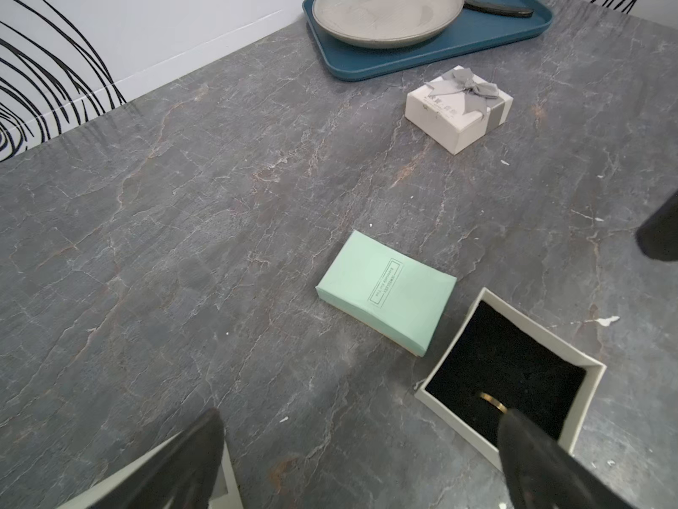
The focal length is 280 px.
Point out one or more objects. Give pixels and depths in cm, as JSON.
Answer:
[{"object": "grey bow", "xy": [468, 81], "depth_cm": 28.1}]

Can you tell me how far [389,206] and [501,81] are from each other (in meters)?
0.22

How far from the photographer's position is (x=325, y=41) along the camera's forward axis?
1.261 ft

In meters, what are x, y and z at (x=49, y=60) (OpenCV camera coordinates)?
(-0.331, -0.210, 0.360)

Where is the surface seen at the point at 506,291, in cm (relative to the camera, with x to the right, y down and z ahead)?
(12.6, 2.6, 20.2)

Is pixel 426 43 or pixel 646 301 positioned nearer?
pixel 646 301

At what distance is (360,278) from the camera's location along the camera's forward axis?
0.19m

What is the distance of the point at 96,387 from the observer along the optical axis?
0.21 metres

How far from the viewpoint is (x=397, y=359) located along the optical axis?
0.19m

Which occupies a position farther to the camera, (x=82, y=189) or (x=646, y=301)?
(x=82, y=189)

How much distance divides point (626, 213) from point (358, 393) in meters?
0.26

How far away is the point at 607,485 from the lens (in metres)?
0.14

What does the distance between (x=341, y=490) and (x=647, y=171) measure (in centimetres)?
34.9

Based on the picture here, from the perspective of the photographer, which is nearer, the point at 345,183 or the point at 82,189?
the point at 345,183

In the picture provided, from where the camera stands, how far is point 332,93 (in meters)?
0.35

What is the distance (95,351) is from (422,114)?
337 millimetres

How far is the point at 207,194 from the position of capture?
289 mm

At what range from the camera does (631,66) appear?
1.006 ft
